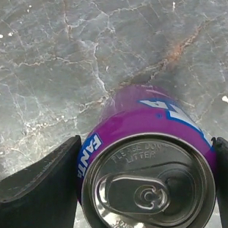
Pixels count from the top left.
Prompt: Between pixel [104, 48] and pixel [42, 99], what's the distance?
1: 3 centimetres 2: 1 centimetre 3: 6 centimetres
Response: 3

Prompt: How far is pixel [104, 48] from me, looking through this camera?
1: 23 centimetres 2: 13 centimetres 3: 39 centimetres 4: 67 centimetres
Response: 1

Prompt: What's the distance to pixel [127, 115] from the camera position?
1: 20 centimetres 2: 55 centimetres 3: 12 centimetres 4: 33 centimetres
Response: 3

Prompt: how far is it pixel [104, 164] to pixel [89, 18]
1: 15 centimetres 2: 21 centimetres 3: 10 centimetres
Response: 1

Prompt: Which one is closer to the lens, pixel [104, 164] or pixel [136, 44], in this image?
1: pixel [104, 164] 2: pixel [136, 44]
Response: 1

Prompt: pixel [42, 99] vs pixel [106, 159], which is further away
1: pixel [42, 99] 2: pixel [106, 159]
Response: 1

